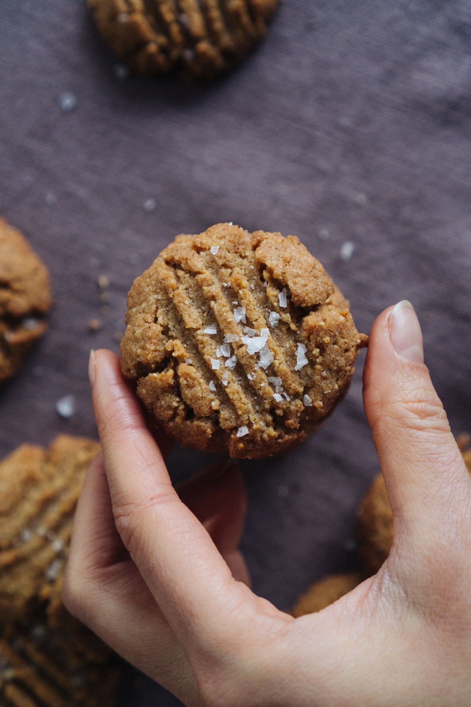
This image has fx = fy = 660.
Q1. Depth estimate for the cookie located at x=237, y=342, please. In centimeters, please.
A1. About 15 centimeters.

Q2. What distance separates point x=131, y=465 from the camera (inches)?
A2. About 6 inches.

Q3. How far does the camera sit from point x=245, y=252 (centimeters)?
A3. About 16 centimeters.

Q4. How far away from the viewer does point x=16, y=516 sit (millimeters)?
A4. About 221 millimeters.

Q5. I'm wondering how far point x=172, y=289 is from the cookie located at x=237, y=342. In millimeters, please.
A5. About 21 millimeters.

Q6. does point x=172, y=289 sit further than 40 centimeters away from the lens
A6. No.

